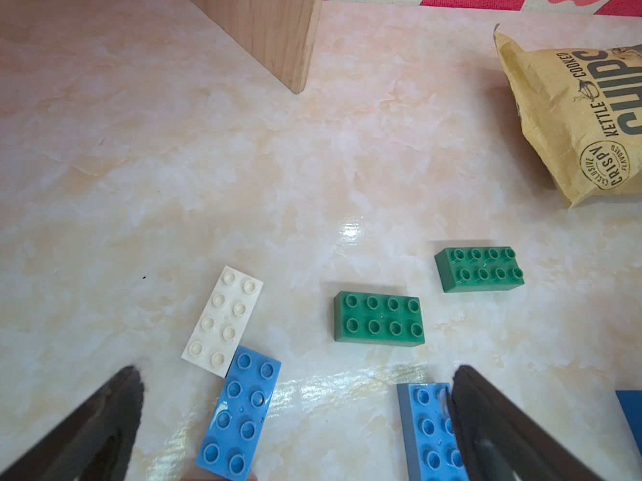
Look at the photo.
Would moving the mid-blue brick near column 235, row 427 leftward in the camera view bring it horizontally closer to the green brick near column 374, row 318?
no
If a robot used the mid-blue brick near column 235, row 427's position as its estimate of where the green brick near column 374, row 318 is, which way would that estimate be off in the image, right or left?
left
